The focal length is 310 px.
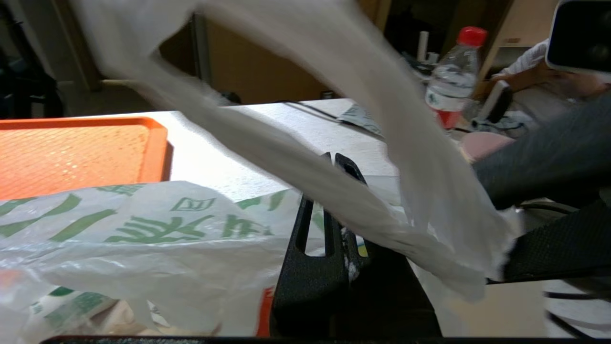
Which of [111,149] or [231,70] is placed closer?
[111,149]

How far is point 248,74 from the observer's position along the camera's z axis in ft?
5.083

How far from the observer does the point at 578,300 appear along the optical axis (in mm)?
389

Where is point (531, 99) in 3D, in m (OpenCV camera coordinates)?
(0.960, -0.325, 1.292)

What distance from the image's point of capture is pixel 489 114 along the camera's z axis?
1001 millimetres

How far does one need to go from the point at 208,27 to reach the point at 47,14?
1047 millimetres

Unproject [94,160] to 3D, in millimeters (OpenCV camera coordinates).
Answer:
(-318, -23, 459)

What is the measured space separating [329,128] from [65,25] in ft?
6.618

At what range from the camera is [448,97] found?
0.483 meters

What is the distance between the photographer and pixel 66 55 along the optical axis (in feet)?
5.950

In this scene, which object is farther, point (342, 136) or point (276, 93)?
point (276, 93)

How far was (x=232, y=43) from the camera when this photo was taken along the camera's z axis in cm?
143.9

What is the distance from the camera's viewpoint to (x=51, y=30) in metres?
1.689

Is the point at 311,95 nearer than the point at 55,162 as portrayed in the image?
No

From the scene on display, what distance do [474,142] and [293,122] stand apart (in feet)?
1.078

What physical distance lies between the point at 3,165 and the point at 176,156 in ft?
0.746

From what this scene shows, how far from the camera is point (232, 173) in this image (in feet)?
1.566

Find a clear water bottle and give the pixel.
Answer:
[453, 81]
